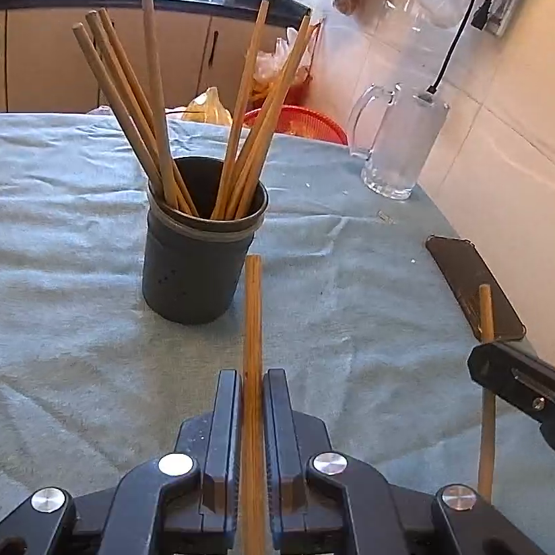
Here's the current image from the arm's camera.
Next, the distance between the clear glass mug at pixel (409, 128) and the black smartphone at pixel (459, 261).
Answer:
18.6 centimetres
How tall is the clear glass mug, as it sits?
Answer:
14.0 centimetres
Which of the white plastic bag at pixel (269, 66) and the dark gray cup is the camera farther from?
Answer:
The white plastic bag
